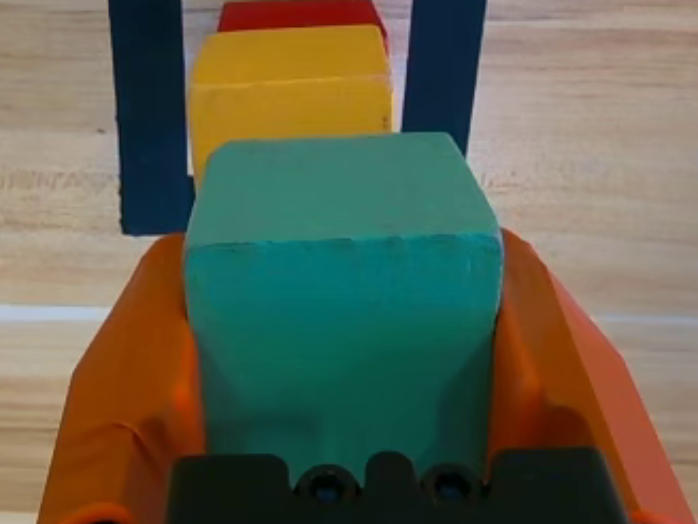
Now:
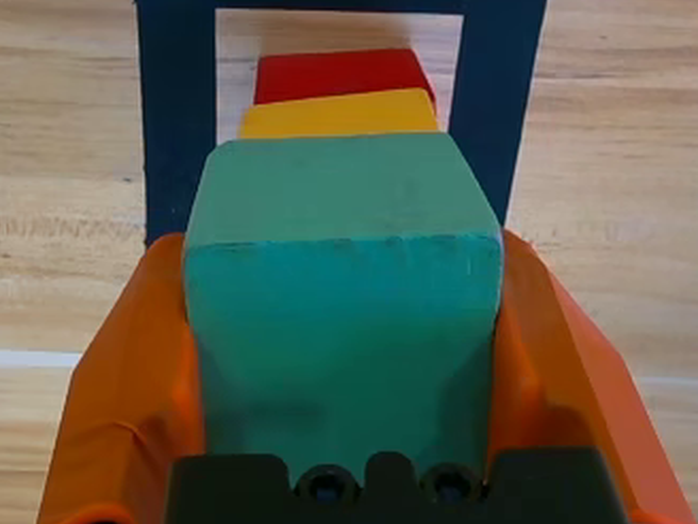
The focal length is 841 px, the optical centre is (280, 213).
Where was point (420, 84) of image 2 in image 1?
[376, 28]
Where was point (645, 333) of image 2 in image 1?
[605, 272]
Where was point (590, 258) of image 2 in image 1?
[548, 199]
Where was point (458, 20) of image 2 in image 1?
out of view
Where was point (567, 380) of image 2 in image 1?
on the gripper
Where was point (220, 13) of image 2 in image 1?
out of view
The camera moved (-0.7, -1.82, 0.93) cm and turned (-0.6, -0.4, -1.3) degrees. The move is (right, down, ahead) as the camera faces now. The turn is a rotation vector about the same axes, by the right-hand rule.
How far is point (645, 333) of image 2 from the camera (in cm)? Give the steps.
In image 1: (605, 272)
Lens distortion: small
Without the rotation = (605, 272) rotated by (0.6, 0.4, 1.3) degrees = (610, 271)
Shift in y = 271 - 333 = -62 px
Pixels from centre = 271 - 213 = 58 px
Depth = (focal length * move down - pixels from centre * move ahead) / shift = (841 * (-1.82) - 58 * 0.93) / (-62) = (-1530.62 - 53.94) / (-62) = -1584.56 / (-62) = 25.6 cm
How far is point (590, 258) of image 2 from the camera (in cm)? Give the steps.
In image 1: (548, 199)
Lens distortion: small
Without the rotation = (548, 199) rotated by (0.6, 0.4, 1.3) degrees = (555, 196)
Shift in y = 196 - 258 = -62 px
Pixels from centre = 196 - 213 = -17 px
Depth = (focal length * move down - pixels from centre * move ahead) / shift = (841 * (-1.82) - (-17) * 0.93) / (-62) = (-1530.62 - (-15.81)) / (-62) = -1514.81 / (-62) = 24.4 cm
